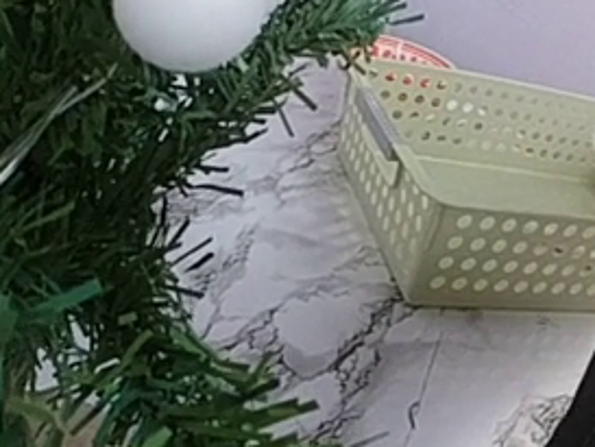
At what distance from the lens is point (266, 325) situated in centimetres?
40.5

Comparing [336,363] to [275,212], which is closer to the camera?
[336,363]

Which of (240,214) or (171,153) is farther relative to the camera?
(240,214)

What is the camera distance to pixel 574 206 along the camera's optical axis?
610 mm

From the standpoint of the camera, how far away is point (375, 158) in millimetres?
496

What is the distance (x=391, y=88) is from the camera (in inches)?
22.61

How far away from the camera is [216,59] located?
7.2 cm

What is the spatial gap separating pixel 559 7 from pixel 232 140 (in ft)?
2.169

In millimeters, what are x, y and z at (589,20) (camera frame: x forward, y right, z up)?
(716, 301, 221)

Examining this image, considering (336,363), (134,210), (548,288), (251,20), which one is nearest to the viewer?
(251,20)

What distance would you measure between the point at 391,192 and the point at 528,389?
151 mm

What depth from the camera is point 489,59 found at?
0.816 meters

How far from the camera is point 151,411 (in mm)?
122

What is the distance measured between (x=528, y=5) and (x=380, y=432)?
579mm

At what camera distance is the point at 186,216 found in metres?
0.478

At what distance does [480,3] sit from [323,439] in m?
0.621

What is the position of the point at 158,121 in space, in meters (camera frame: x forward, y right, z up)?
(0.167, -0.032, 0.024)

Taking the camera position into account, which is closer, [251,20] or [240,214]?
[251,20]

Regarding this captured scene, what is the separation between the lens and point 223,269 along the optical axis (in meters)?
0.439

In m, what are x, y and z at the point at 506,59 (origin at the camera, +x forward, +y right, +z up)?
(0.800, 0.233, 0.189)

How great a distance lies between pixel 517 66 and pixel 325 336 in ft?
1.662

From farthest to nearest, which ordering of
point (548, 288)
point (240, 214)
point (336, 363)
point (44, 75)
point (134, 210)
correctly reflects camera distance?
point (240, 214)
point (548, 288)
point (336, 363)
point (134, 210)
point (44, 75)

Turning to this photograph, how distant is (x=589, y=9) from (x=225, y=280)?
1.700 ft
